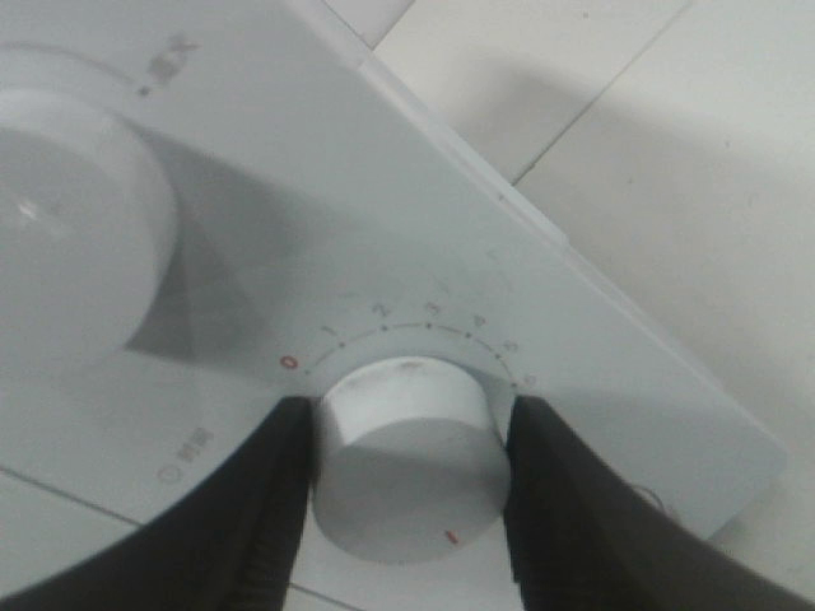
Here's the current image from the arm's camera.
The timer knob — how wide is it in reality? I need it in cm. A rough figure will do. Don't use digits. three centimetres
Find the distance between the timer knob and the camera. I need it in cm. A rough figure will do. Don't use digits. eleven centimetres
